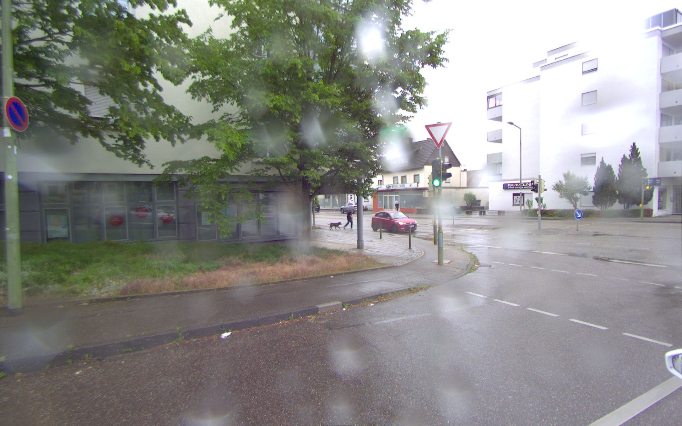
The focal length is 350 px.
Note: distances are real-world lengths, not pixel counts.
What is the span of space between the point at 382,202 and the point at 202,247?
47.4 meters

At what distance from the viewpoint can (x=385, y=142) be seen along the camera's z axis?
31.9 ft

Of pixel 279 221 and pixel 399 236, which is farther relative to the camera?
pixel 399 236

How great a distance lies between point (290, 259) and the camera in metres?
8.44

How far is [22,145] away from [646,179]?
39034 mm

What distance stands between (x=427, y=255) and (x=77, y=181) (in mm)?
10997

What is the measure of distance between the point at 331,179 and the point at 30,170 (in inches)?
311

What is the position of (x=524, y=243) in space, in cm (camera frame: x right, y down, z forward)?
(827, 124, 1603)

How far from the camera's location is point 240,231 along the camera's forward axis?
40.9 ft

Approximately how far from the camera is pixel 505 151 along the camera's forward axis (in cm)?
4243

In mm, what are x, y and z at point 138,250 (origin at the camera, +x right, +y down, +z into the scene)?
(-5205, 853, 8881)

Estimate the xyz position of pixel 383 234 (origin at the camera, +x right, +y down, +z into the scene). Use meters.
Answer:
(2.42, 1.07, 21.09)

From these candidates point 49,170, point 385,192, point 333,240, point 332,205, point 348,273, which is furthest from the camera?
point 332,205

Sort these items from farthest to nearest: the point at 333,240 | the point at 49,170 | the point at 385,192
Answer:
the point at 385,192, the point at 333,240, the point at 49,170

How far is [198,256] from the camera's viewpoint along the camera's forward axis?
8097 millimetres

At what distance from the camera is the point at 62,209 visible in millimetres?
9843

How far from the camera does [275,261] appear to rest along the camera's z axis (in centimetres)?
817

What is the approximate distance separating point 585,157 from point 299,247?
36762 mm

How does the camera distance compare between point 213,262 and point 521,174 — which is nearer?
point 213,262

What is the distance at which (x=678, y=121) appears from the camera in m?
27.9

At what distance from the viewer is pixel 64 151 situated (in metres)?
9.50

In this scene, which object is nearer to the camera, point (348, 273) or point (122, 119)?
point (122, 119)

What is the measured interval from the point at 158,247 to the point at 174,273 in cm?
378
